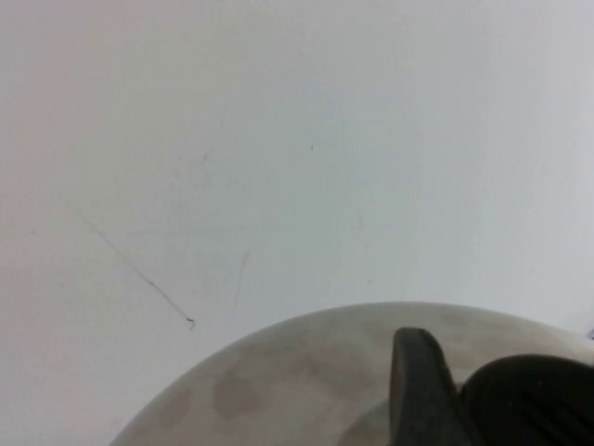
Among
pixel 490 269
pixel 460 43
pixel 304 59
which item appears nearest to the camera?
pixel 304 59

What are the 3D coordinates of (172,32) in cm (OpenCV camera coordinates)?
(-7.6, -12.5, 35.5)

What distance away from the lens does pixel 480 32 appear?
51.2cm

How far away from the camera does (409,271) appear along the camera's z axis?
587mm

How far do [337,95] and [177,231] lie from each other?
168 mm

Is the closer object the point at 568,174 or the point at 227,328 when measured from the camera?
the point at 227,328

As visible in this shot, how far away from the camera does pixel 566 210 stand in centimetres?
72.8

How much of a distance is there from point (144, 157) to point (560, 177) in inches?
20.78

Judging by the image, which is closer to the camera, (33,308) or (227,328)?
(33,308)

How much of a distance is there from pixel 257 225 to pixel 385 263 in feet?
0.553

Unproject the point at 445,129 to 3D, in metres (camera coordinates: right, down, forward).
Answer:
(0.144, -0.096, 0.533)

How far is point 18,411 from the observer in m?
0.373

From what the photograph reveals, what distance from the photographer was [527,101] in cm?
58.9

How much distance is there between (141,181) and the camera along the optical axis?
0.375 metres

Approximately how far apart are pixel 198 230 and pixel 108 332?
94 millimetres

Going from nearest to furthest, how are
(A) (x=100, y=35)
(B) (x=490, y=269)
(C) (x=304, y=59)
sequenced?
(A) (x=100, y=35) < (C) (x=304, y=59) < (B) (x=490, y=269)

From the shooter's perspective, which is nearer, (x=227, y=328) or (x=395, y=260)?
(x=227, y=328)

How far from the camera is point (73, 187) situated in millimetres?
350

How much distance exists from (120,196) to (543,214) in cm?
53.6

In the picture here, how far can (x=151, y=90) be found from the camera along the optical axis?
0.360 metres

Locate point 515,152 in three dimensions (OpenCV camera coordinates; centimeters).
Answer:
(24.1, -8.5, 61.4)

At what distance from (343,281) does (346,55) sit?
0.207 m

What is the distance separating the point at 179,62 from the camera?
1.197 feet
